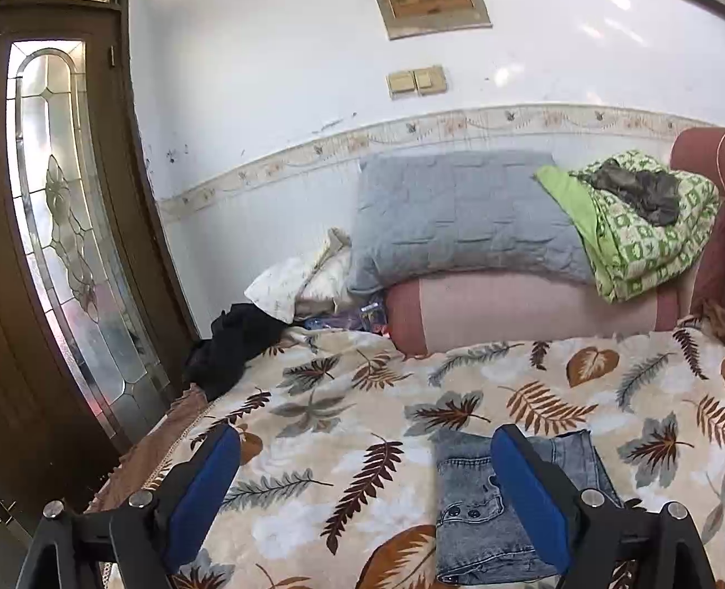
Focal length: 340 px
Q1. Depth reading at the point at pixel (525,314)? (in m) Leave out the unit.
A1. 0.732

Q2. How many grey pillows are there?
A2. One grey pillow

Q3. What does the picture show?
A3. Two gripper fingers reach over a leaf-patterned cover with folded denim on it, with a pillow, bundled fabrics and a glass-paneled door behind.

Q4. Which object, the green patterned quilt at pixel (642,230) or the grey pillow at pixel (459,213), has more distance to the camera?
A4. grey pillow

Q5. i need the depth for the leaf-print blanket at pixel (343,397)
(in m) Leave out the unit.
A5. 0.656

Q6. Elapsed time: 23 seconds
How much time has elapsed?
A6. 23 seconds

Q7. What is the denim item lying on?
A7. It is lying on a cream cover with a leaf print.

